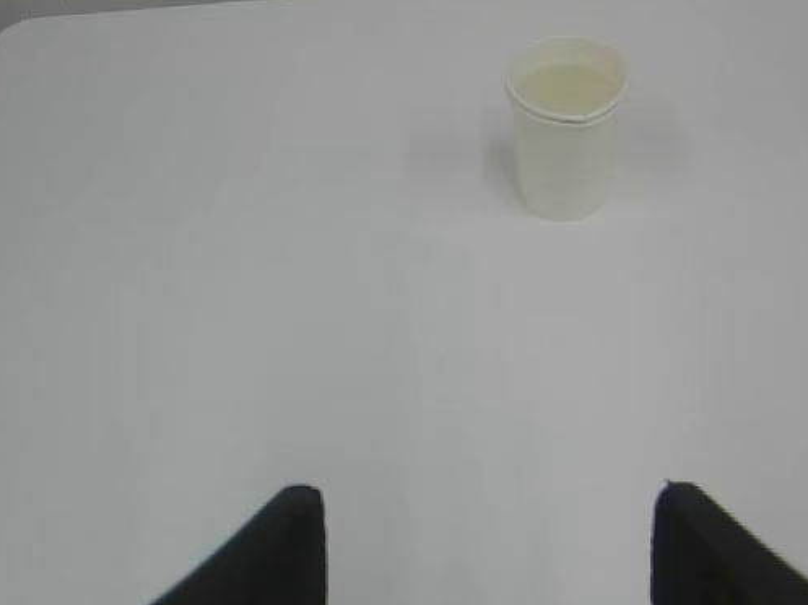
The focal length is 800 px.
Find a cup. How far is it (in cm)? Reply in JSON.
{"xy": [566, 83], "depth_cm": 47.0}
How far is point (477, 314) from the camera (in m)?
0.447
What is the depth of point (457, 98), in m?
0.571
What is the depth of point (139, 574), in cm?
36.2
